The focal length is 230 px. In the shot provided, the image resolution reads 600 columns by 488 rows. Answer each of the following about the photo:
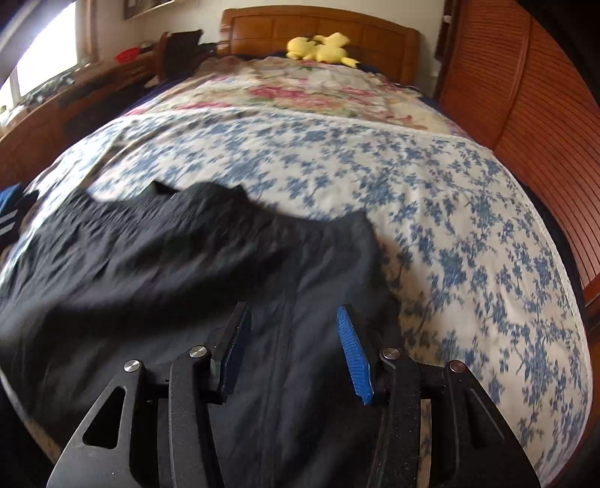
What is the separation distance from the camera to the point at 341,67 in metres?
1.050

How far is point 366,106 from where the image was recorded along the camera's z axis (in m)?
0.690

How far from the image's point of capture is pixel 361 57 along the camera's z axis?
1128mm

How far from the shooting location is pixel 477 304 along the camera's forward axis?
0.713 ft

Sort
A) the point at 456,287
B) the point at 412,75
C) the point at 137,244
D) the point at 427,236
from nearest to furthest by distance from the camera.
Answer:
1. the point at 137,244
2. the point at 456,287
3. the point at 427,236
4. the point at 412,75

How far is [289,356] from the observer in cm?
15.8

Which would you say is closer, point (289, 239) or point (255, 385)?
point (255, 385)

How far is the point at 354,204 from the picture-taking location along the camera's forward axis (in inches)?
12.52

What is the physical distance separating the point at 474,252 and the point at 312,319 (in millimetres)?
283

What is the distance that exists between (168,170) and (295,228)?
0.927 feet

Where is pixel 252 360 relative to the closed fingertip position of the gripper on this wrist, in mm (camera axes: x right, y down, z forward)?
(-31, 47, 28)

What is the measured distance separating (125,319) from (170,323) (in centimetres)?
4.0

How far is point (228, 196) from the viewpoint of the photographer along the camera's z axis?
0.235 metres

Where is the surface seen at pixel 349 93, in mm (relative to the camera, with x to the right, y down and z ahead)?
(249, -677, 822)

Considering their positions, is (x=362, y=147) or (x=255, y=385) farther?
(x=362, y=147)

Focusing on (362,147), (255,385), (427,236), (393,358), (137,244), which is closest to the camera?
(393,358)

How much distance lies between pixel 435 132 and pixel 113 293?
77.8cm

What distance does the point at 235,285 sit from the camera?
7.52 inches

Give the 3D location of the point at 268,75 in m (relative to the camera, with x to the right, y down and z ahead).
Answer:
(-0.129, -0.935, 0.984)

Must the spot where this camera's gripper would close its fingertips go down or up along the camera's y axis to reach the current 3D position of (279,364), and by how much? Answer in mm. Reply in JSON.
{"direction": "down", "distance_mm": 48}

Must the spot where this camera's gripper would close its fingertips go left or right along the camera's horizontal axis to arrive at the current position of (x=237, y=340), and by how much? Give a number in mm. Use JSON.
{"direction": "left", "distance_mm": 24}

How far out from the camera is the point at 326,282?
0.204m

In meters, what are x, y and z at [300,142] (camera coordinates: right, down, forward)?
(0.017, -0.219, 0.442)

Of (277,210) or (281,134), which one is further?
(281,134)

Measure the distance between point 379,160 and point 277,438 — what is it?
46.3cm

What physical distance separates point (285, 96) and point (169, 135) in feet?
1.553

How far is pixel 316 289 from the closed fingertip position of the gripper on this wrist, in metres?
0.072
